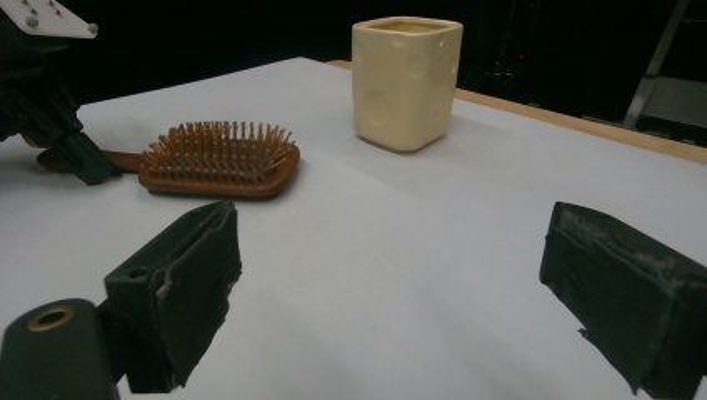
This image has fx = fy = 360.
1. The hairbrush at (222, 159), length end to end (millimeters)?
171
